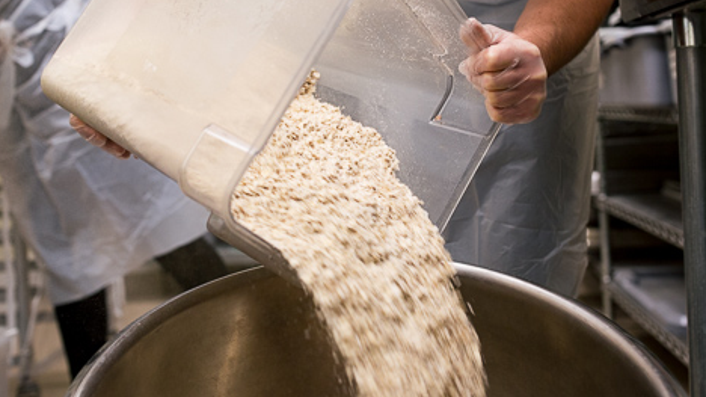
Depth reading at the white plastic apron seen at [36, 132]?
134.1 centimeters.
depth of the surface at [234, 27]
61.1 centimeters.
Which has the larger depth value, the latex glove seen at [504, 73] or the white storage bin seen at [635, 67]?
The white storage bin.
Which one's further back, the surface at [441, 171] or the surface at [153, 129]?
The surface at [441, 171].
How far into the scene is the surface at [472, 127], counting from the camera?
77.8 centimeters.
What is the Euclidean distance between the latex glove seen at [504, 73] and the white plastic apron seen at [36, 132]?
97.2 centimeters.
